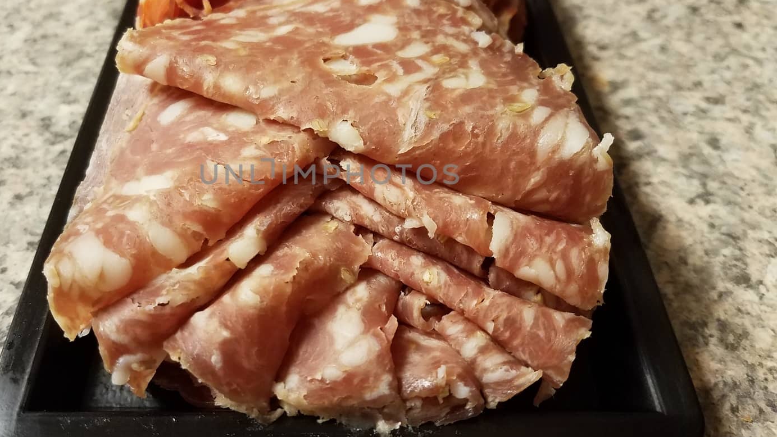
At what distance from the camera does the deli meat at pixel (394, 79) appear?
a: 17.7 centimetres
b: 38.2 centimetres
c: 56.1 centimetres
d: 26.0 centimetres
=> a: 17.7 centimetres
